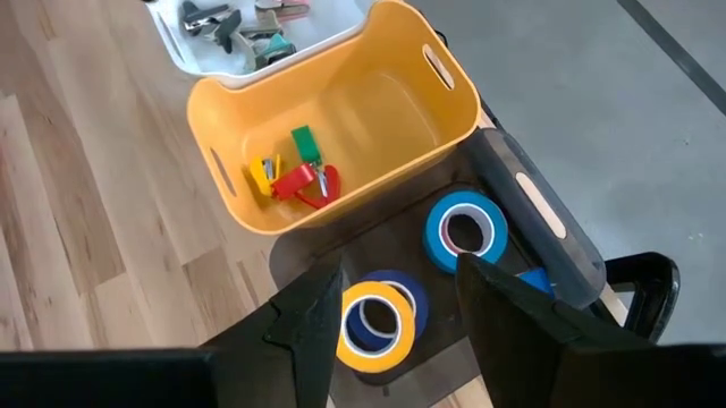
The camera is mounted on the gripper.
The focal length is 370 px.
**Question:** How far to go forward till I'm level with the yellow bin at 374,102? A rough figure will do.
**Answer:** roughly 11 in

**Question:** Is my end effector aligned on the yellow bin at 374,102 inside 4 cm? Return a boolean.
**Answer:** true

